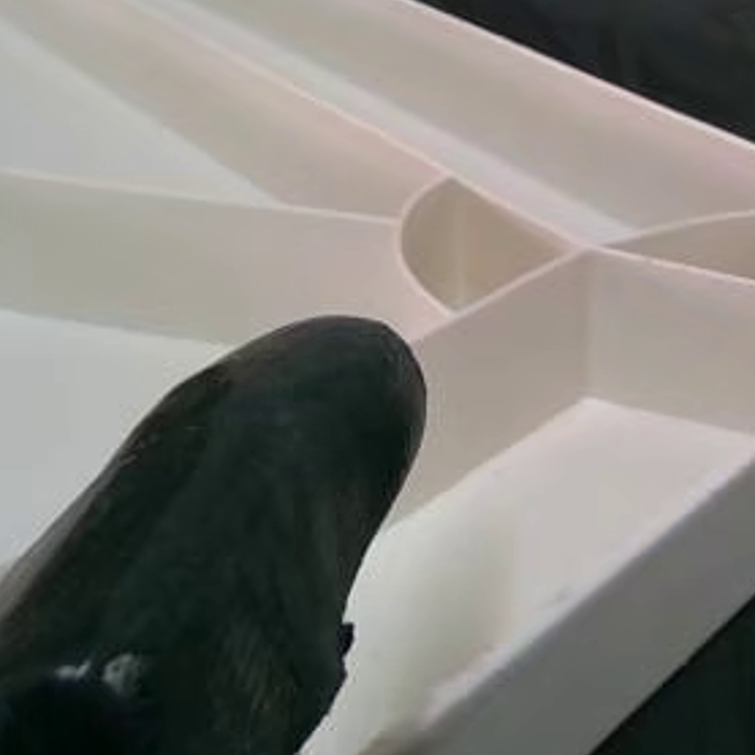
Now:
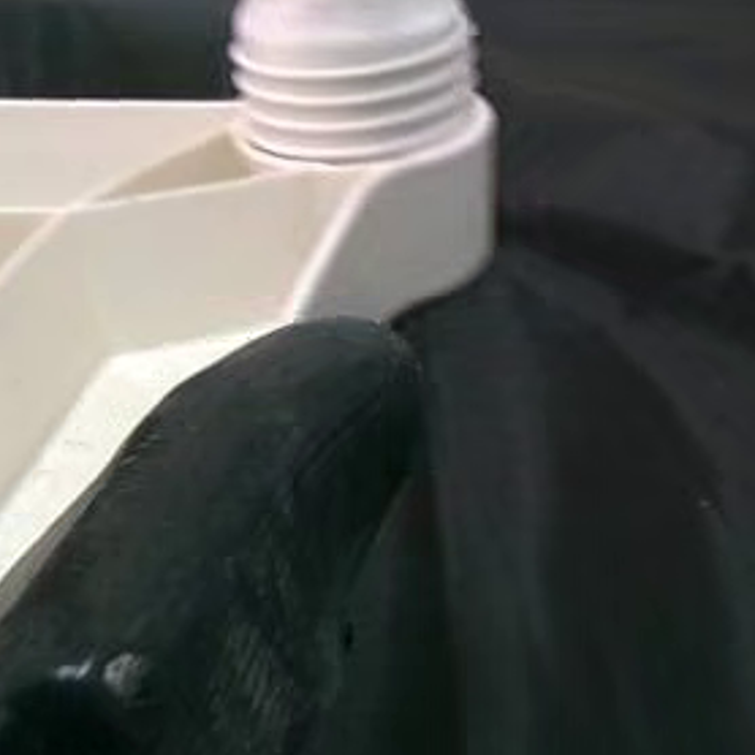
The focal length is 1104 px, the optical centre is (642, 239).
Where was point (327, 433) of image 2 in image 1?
on the gripper
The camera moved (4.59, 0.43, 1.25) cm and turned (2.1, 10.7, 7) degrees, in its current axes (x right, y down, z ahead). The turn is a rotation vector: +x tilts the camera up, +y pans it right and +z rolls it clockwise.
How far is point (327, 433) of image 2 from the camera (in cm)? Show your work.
Same point in image 1: it moves with the camera, so can't triangulate
Depth by eye ≈ 8.0 cm
